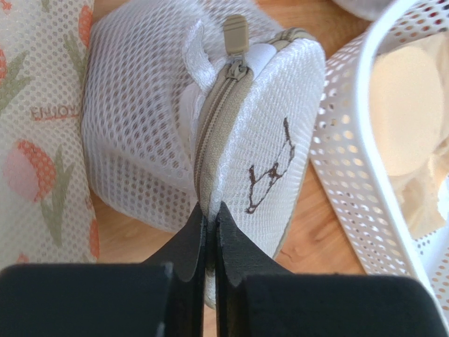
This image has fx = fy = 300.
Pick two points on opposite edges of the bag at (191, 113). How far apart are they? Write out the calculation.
Actual size ≈ 12.4 cm
Opposite edges: (85, 91), (310, 139)
Size in pixels = √((310 - 85)² + (139 - 91)²) = 230 px
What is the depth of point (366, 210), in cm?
25.4
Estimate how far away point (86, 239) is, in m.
0.164
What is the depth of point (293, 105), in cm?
14.4
